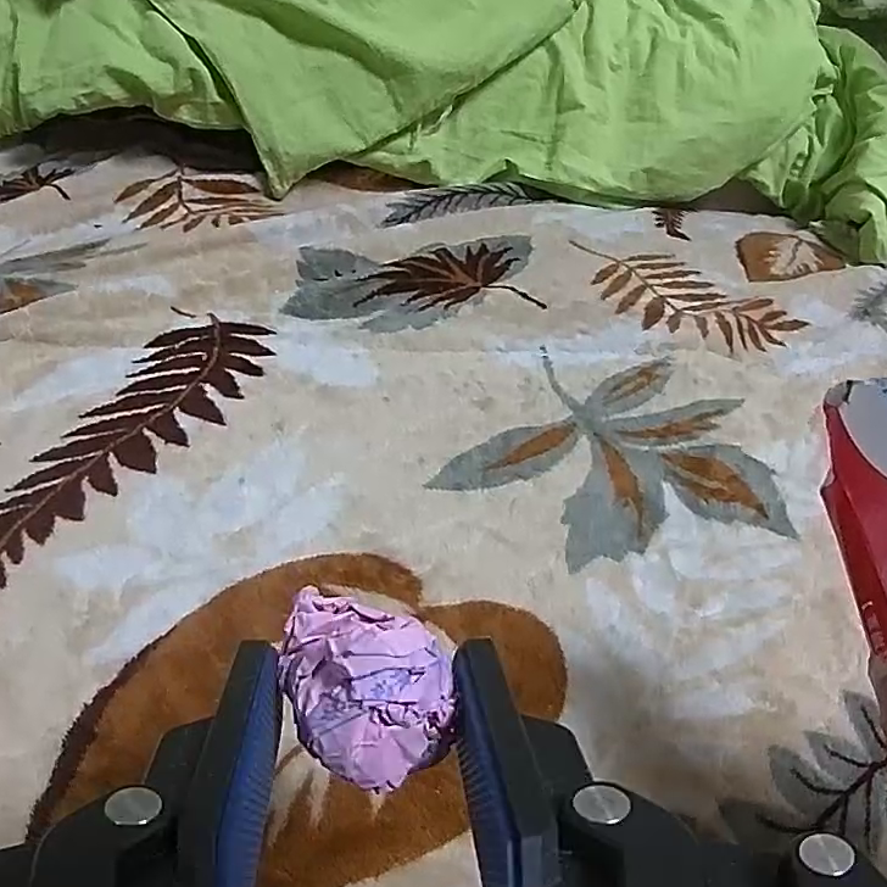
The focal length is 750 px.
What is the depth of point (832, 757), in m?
0.188
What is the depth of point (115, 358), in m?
0.341
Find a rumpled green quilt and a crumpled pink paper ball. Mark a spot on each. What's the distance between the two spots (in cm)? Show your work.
Rumpled green quilt: pixel (396, 21), depth ≈ 52.4 cm
Crumpled pink paper ball: pixel (367, 701), depth ≈ 10.0 cm
Gap in the image plane ≈ 39.1 cm
Depth gap = 52.4 − 10.0 = 42.4 cm
Total distance = √(gap in the image plane² + depth gap²) = √(39.1² + 42.4²) = 57.7 cm
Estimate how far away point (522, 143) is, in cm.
60.1
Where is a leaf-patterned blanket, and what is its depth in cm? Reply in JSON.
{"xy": [79, 436], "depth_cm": 29.3}
